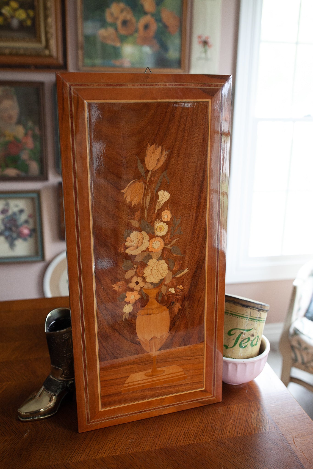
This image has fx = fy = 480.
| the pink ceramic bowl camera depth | 82.3 centimetres |
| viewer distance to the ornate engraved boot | 78.8 centimetres |
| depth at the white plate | 198.7 centimetres |
